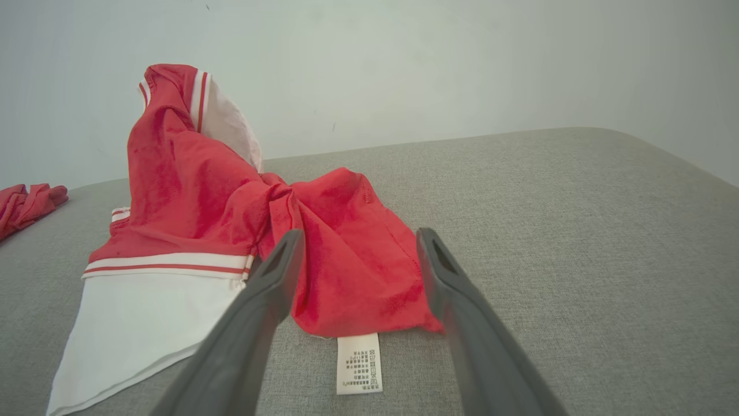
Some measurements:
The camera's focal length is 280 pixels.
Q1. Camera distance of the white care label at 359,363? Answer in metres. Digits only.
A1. 0.169

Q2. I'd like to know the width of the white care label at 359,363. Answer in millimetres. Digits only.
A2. 26

